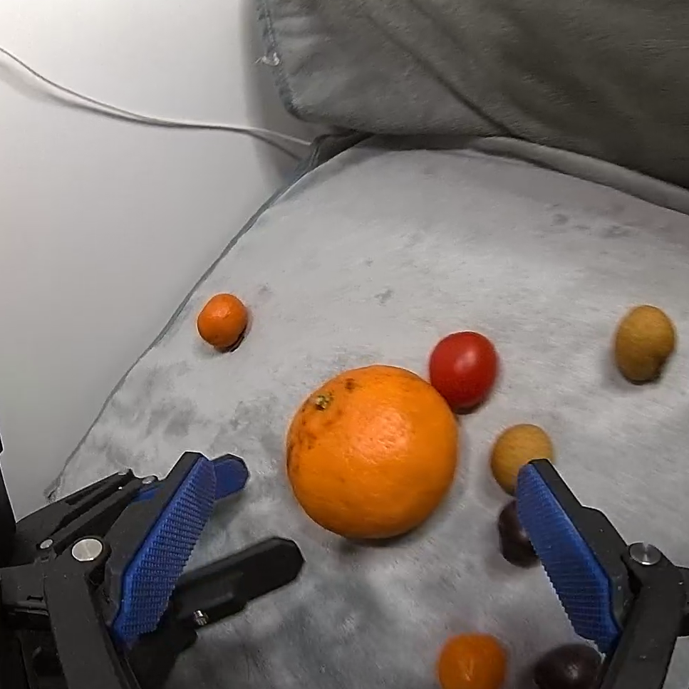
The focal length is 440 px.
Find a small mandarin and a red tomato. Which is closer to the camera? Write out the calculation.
Small mandarin: at (222, 320), depth ≈ 28.4 cm
Red tomato: at (463, 369), depth ≈ 18.1 cm
Comparison: 18.1 < 28.4
Closer: red tomato
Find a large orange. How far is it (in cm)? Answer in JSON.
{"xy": [373, 450], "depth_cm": 14.9}
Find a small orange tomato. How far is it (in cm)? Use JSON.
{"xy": [471, 668], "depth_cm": 11.5}
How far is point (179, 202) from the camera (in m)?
0.34
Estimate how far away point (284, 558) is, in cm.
12.8
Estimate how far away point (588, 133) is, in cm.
21.4
